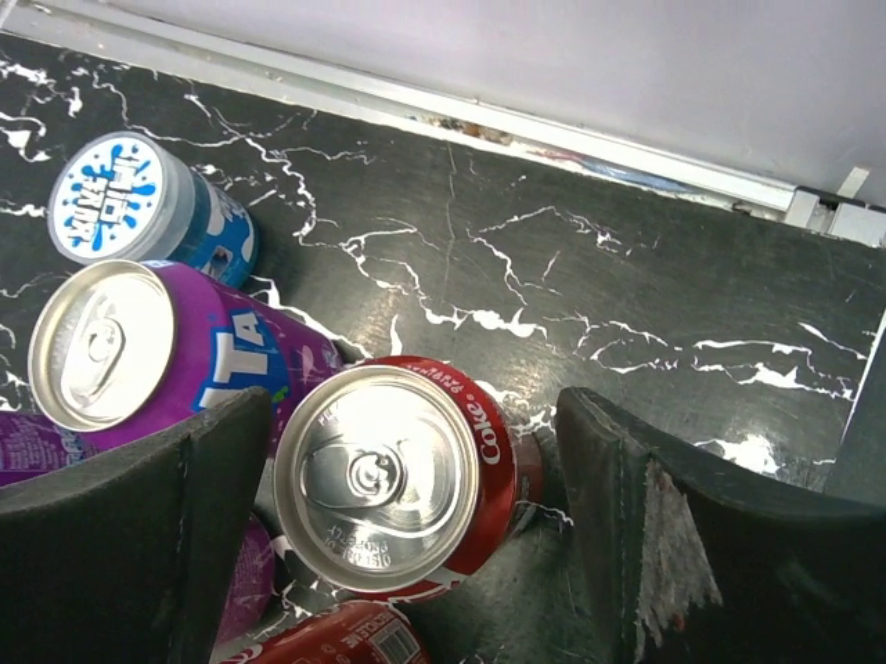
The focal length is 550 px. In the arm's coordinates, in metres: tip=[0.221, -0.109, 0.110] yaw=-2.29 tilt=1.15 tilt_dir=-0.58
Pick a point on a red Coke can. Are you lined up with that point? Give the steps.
Red Coke can: at (395, 477)
Where the gripper would land if lowered straight down: (414, 398)
Offset right in the picture ~ 0.001 m
Offset up in the picture ~ -0.021 m
Picture right, in the arm's axes = (cos(yaw), sin(yaw)) = (cos(-2.29), sin(-2.29)) = (-0.659, -0.752)
Picture up, in the arm's axes = (-sin(yaw), cos(yaw)) = (0.752, -0.659)
Move = offset right * picture right + offset up * picture up = 0.001 * (-0.659, -0.752) + (-0.021) * (0.752, -0.659) = (-0.016, 0.013) m
New position = tip + move = (0.221, -0.109) + (-0.016, 0.013) = (0.205, -0.096) m
Distance to move = sqrt((-0.016)**2 + 0.013**2) = 0.021 m
Lined up (within 0.02 m)? 0.021 >= 0.02, so no
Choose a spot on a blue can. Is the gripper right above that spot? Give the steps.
Blue can: at (132, 208)
Where the gripper would land if lowered straight down: (414, 398)
Offset right in the picture ~ -0.139 m
Offset up in the picture ~ 0.091 m
Picture right, in the arm's axes = (cos(yaw), sin(yaw)) = (cos(-2.29), sin(-2.29)) = (-0.659, -0.752)
Picture up, in the arm's axes = (-sin(yaw), cos(yaw)) = (0.752, -0.659)
Move = offset right * picture right + offset up * picture up = -0.139 * (-0.659, -0.752) + 0.091 * (0.752, -0.659) = (0.160, 0.045) m
New position = tip + move = (0.221, -0.109) + (0.160, 0.045) = (0.381, -0.064) m
Distance to move = sqrt(0.160**2 + 0.045**2) = 0.166 m
Lined up (within 0.02 m)? 0.166 >= 0.02, so no
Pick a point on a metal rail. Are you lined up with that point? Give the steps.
Metal rail: at (554, 132)
Where the gripper would land if lowered straight down: (414, 398)
Offset right in the picture ~ 0.037 m
Offset up in the picture ~ 0.151 m
Picture right, in the arm's axes = (cos(yaw), sin(yaw)) = (cos(-2.29), sin(-2.29)) = (-0.659, -0.752)
Picture up, in the arm's axes = (-sin(yaw), cos(yaw)) = (0.752, -0.659)
Move = offset right * picture right + offset up * picture up = 0.037 * (-0.659, -0.752) + 0.151 * (0.752, -0.659) = (0.089, -0.127) m
New position = tip + move = (0.221, -0.109) + (0.089, -0.127) = (0.310, -0.236) m
Distance to move = sqrt(0.089**2 + (-0.127)**2) = 0.155 m
Lined up (within 0.02 m)? 0.155 >= 0.02, so no
